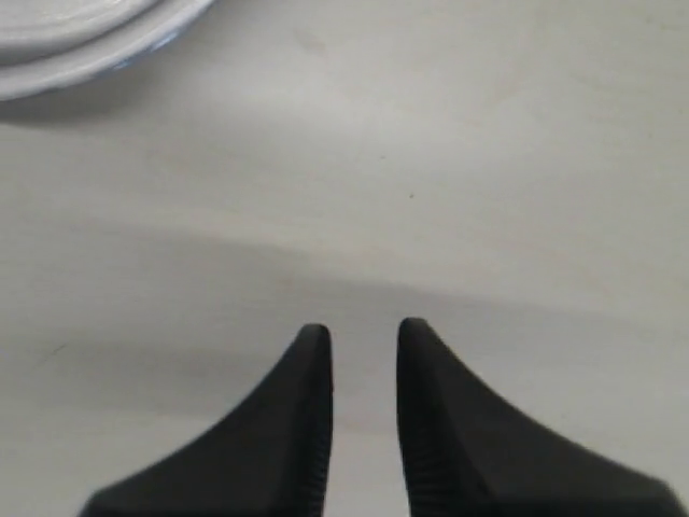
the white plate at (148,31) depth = 0.130 metres
